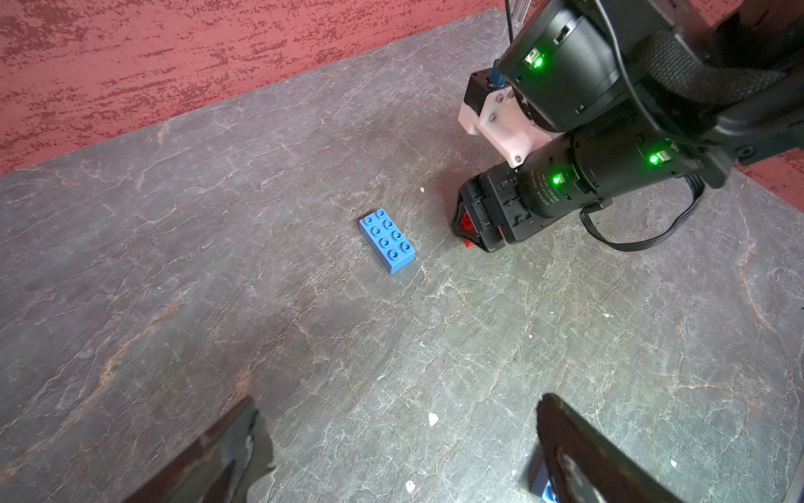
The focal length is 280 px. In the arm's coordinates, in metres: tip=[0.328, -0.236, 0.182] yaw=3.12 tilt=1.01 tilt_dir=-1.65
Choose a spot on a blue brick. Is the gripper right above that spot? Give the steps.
Blue brick: pixel (386, 240)
Where the gripper would land: (380, 422)
Gap right in the image ≈ 0.000 m
Gap up in the image ≈ 0.156 m
Image right, in the arm's axes = (cos(yaw), sin(yaw)) = (cos(3.12), sin(3.12)) = (-1.000, 0.022)
Image up, in the arm's axes = (-sin(yaw), cos(yaw)) = (-0.022, -1.000)
Move = gap right × image right + gap up × image up = 0.000 × (-1.000, 0.022) + 0.156 × (-0.022, -1.000) = (-0.003, -0.156) m
New position = tip + move = (0.328, -0.236) + (-0.003, -0.156) = (0.325, -0.392) m
Length of the move = √((-0.003)² + (-0.156)²) = 0.156 m
Lined up (within 0.02 m)? 0.156 ≥ 0.02, so no
